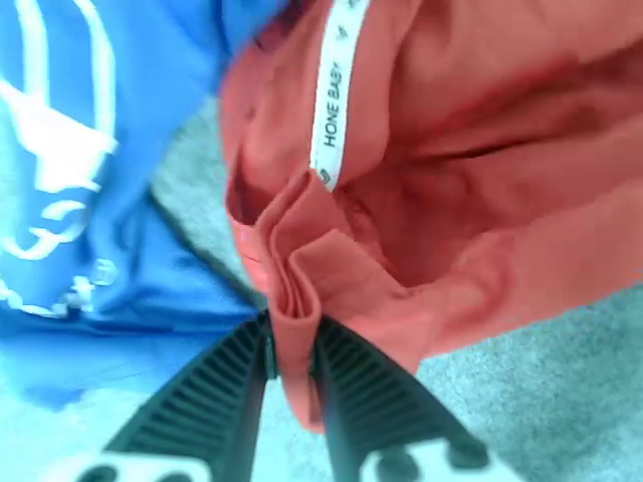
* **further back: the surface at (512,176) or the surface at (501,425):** the surface at (501,425)
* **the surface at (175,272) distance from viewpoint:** 21.1 centimeters
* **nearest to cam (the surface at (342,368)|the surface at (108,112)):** the surface at (342,368)
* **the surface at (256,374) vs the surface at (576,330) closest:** the surface at (256,374)
